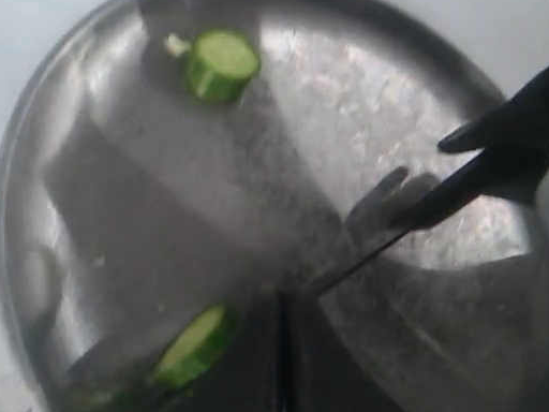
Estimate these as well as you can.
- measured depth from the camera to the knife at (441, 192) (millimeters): 215
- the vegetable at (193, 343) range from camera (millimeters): 168
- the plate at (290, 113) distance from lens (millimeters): 234
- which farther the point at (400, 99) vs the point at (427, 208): point at (400, 99)
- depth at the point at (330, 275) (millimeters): 210
